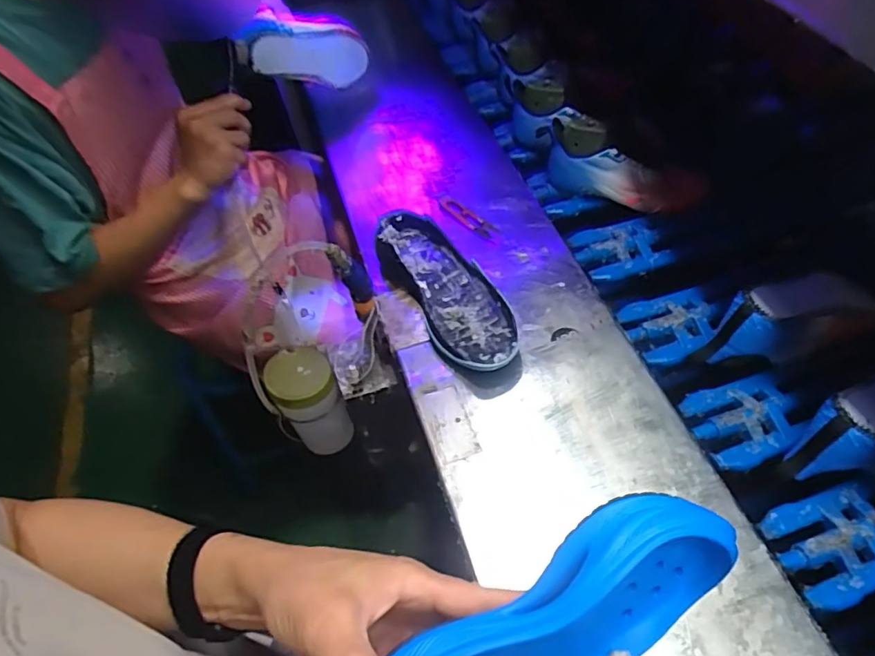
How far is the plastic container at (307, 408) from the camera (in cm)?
67.2
